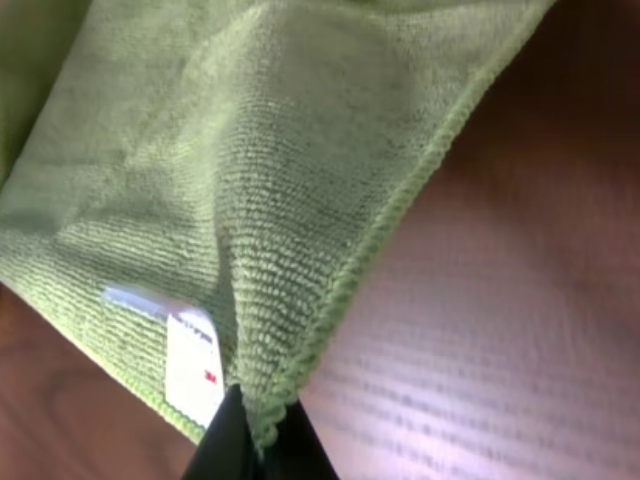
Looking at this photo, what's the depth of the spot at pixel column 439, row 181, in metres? 0.188 m.
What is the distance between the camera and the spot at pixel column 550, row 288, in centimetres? 17.2 cm.
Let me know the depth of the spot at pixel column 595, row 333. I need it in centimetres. 16.7 cm.
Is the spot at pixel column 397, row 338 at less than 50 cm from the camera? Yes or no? Yes.
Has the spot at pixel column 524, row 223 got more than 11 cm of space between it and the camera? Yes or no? Yes.
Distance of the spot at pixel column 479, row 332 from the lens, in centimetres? 18.4 cm.
